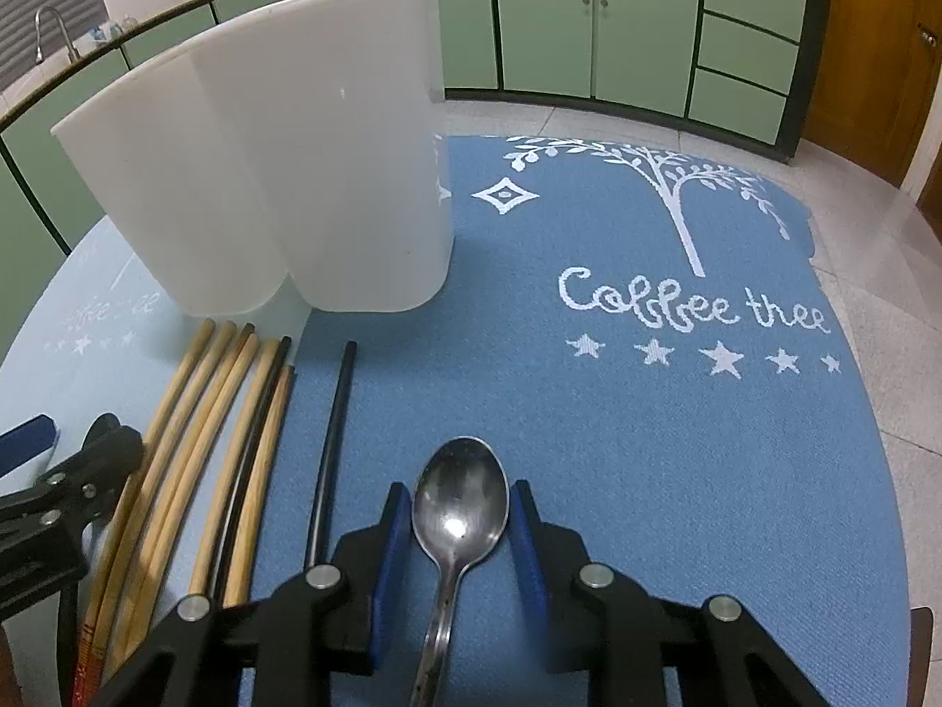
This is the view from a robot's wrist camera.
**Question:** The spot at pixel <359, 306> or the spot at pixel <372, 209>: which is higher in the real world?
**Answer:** The spot at pixel <372, 209>

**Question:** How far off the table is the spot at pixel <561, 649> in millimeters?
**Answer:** 47 mm

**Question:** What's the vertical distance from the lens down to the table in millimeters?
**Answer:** 125 mm

